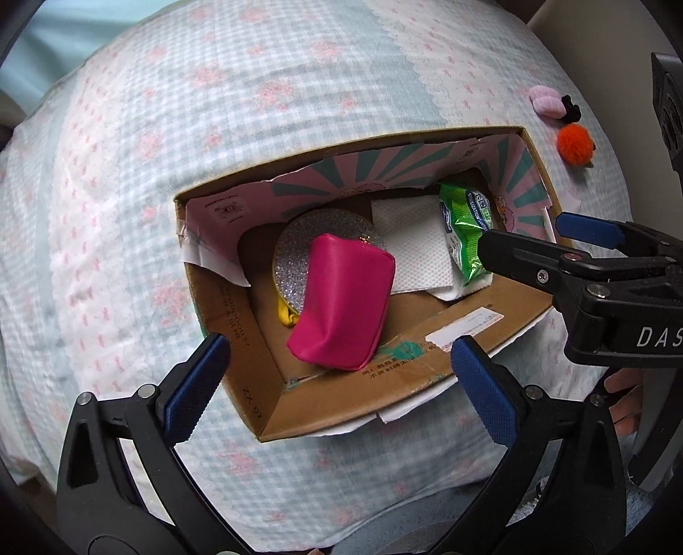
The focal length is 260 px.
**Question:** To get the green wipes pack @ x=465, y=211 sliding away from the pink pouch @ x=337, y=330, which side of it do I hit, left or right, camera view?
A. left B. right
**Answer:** A

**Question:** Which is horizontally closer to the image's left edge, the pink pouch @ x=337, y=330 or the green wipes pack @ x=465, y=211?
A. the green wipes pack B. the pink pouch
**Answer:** B

